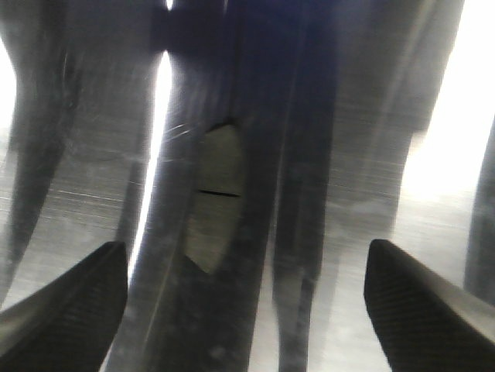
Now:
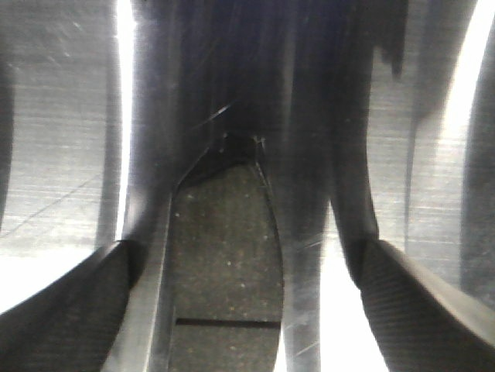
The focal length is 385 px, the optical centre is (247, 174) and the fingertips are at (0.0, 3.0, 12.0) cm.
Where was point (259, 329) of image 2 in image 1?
[232, 198]
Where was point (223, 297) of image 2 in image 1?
[218, 181]
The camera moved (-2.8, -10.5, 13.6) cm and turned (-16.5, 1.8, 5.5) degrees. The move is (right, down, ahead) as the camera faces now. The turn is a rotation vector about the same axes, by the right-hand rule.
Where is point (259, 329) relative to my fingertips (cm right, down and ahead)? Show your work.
Same point in image 1: (232, 198)
Lens distortion: small
Corrected for the turn = (232, 198) rotated by (16.5, -1.8, -5.5) degrees = (216, 88)
Shift in y = 88 - 329 = -241 px
Pixels from centre = 88 - 174 = -86 px
Depth = (focal length * move down - pixels from centre * move ahead) / shift = (385 * (-10.5) - (-86) * 13.6) / (-241) = (-4042.5 - (-1169.6)) / (-241) = -2872.9 / (-241) = 11.9 cm
Right of the camera = (x - centre x) * depth / focal length = (259 - 247) * 11.9 / 385 = 0.4 cm
Down from the camera = (y - centre y) * depth / focal length = (329 - 174) * 11.9 / 385 = 4.8 cm
Offset = (right, down, depth) - fingertips = (0.4, 4.8, 11.9) - (0.0, 3.0, 12.0) = (0.4, 1.8, -0.1) cm
Between the fingers? maybe
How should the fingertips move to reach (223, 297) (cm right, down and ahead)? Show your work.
Same point in image 1: (218, 181)
Lens distortion: small
Corrected for the turn = (218, 181) rotated by (16.5, -1.8, -5.5) degrees = (200, 71)
Shift in y = 71 - 297 = -226 px
Pixels from centre = 71 - 174 = -103 px
Depth = (focal length * move down - pixels from centre * move ahead) / shift = (385 * (-10.5) - (-103) * 13.6) / (-226) = (-4042.5 - (-1400.8)) / (-226) = -2641.7 / (-226) = 11.7 cm
Right of the camera = (x - centre x) * depth / focal length = (223 - 247) * 11.7 / 385 = -0.7 cm
Down from the camera = (y - centre y) * depth / focal length = (297 - 174) * 11.7 / 385 = 3.7 cm
Offset = (right, down, depth) - fingertips = (-0.7, 3.7, 11.7) - (0.0, 3.0, 12.0) = (-0.7, 0.7, -0.3) cm
Between the fingers? yes
